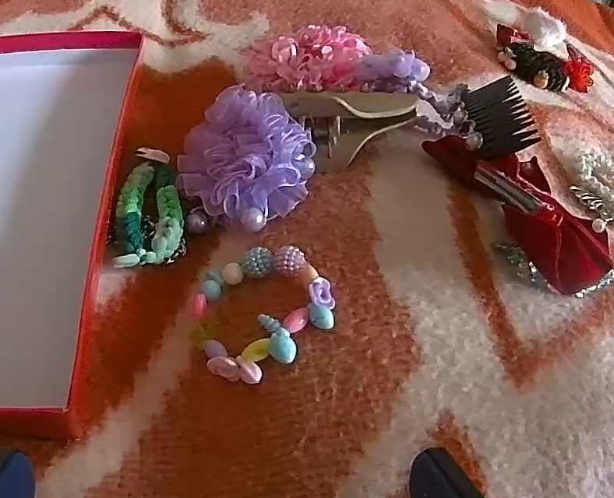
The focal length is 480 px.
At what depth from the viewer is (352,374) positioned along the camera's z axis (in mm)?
171

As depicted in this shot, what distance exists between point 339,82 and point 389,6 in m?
0.22

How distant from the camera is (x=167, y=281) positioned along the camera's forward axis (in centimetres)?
21.4

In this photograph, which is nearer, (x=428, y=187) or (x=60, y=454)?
(x=60, y=454)

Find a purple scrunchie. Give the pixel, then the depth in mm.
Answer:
[248,161], 219 mm

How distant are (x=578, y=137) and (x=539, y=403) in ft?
0.89

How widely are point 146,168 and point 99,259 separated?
87 millimetres

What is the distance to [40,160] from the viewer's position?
0.24 meters

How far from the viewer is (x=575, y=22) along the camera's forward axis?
576 mm

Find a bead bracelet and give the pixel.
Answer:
[264,313]

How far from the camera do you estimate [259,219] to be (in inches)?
8.62

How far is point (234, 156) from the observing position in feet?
0.76

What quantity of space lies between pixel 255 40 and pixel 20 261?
28.5 centimetres

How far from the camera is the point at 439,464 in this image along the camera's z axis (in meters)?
0.10

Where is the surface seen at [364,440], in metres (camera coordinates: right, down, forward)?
(0.021, 0.064, 0.154)

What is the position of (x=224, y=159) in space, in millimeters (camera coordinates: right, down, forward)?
(-39, -45, 231)

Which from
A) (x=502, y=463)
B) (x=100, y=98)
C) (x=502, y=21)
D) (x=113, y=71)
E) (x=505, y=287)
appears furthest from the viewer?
(x=502, y=21)

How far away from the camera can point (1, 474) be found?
77mm

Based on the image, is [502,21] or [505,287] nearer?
[505,287]

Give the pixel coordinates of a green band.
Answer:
(150,216)
